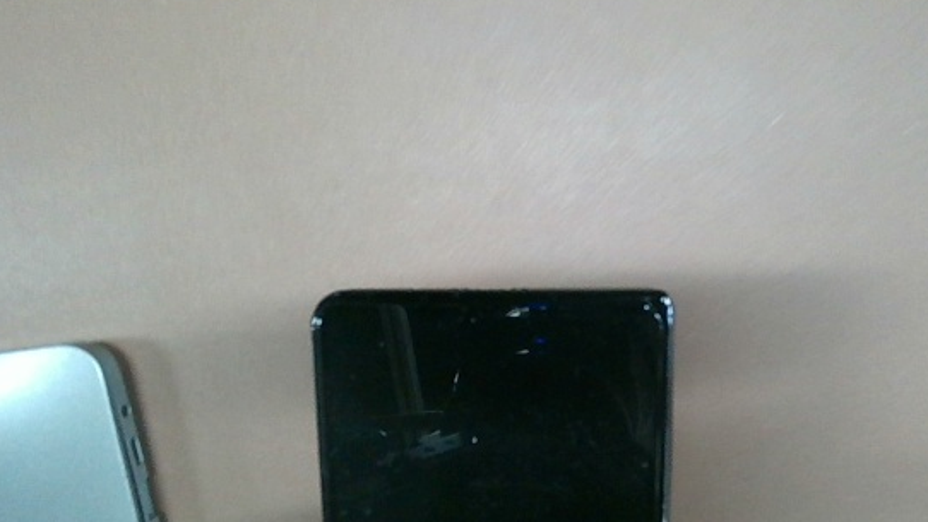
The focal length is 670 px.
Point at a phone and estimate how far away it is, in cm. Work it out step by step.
Position in the image: (493, 423)
Edges: (324, 516), (665, 516)
Size in the image = 665 − 324 = 341 px
True size ≈ 6.9 cm
Distance from the camera = focal length × true size / size in the image = 670 × 6.9 / 341 = 13.6 cm
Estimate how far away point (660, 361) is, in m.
0.132
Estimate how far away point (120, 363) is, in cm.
19.5
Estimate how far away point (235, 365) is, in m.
0.194
